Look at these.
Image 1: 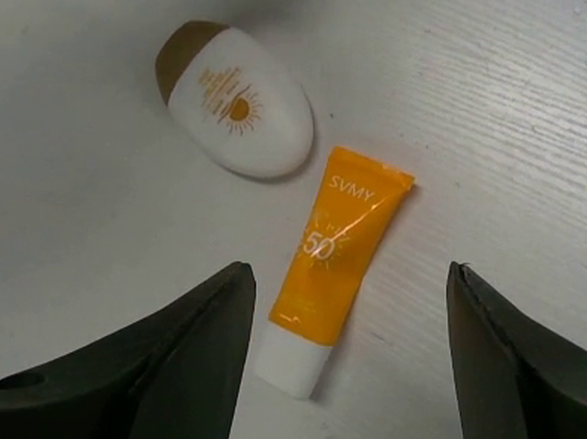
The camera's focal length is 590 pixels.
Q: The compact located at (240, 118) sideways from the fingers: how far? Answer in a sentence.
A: The lateral shift required before the jaws line up with the compact located at (240, 118) is 0.061 m left.
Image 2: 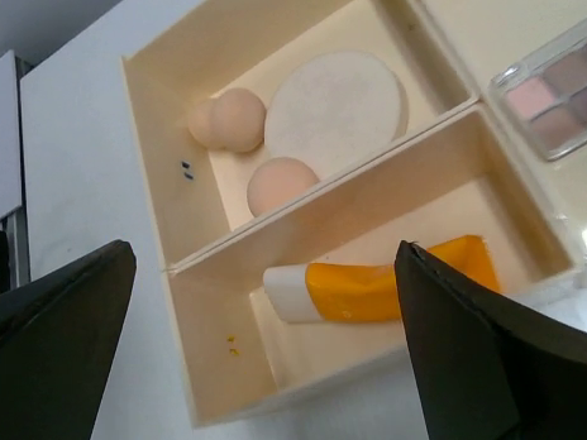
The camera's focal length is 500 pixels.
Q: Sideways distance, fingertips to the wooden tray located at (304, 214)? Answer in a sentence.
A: Seen from the wrist camera, the wooden tray located at (304, 214) is offset from the fingertips by 0.015 m right.
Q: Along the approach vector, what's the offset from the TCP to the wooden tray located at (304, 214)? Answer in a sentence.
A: The fingertips would draw level with the wooden tray located at (304, 214) after a forward move of 0.060 m.
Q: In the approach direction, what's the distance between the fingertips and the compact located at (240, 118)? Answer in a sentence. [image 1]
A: Along the tool axis, the compact located at (240, 118) sits beyond the tool tip by 0.137 m.
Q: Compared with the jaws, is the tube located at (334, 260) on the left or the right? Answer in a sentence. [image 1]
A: To grasp the tube located at (334, 260), the jaws have to slide left.
